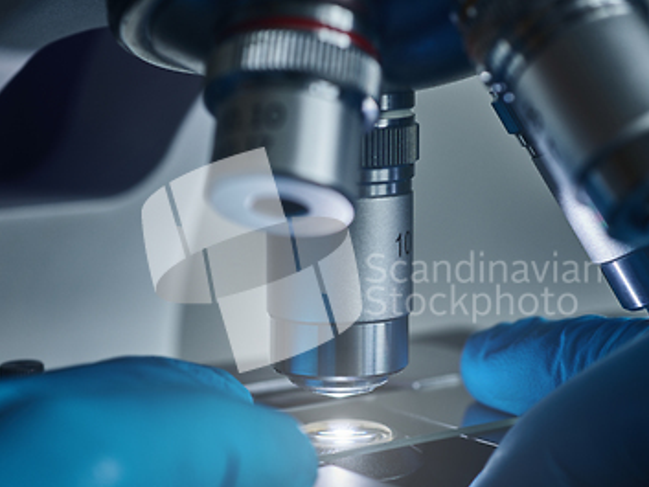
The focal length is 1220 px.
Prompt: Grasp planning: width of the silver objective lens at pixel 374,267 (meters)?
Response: roughly 0.022 m

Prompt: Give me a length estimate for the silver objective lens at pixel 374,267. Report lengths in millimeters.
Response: It comes to about 49 mm.

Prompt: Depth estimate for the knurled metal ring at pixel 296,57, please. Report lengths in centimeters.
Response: 15.4 cm from the camera.

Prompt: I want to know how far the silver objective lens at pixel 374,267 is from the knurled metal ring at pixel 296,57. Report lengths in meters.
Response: Best guess: 0.048 m.

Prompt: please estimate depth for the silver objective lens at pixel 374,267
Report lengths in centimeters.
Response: Estimated at 19.2 cm.

